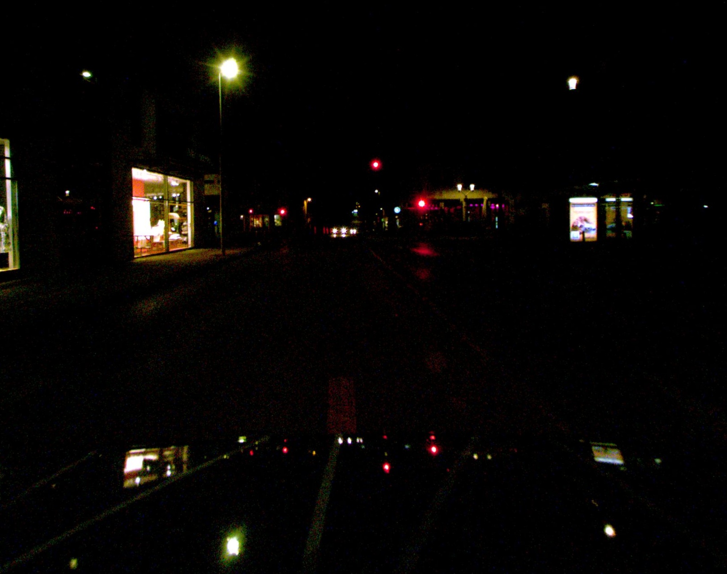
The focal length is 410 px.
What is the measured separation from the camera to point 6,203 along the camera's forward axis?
9569 millimetres

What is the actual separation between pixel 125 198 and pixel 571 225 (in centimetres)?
1806

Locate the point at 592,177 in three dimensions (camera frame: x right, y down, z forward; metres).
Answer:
(19.99, -9.84, 36.23)

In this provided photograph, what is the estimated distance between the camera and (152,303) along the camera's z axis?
844cm

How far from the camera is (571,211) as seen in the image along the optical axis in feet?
58.8

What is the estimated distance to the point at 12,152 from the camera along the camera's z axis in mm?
9294

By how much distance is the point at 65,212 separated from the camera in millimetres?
13461

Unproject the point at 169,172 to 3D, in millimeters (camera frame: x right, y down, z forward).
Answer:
(-8471, -5026, 16892)

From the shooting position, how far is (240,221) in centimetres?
5211

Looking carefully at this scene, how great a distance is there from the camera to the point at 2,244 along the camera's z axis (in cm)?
946

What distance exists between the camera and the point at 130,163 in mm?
14245

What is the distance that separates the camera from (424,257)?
55.4 feet

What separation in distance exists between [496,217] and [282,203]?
27.8 m

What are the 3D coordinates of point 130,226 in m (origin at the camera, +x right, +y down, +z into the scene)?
(-8.73, -2.30, 14.68)
